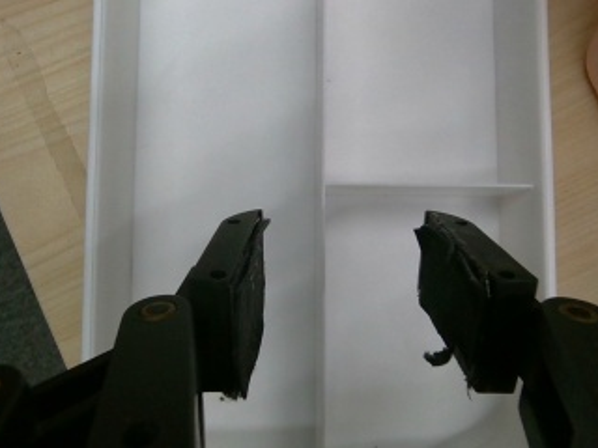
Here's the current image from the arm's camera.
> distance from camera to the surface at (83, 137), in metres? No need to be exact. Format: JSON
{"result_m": 0.17}
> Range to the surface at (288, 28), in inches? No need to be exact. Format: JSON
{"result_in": 7}
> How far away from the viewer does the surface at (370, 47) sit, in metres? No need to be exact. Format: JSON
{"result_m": 0.17}
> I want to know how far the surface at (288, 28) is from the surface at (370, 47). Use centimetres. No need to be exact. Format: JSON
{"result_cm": 3}
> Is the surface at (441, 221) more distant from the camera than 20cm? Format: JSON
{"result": false}
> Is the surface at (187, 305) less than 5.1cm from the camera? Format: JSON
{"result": false}
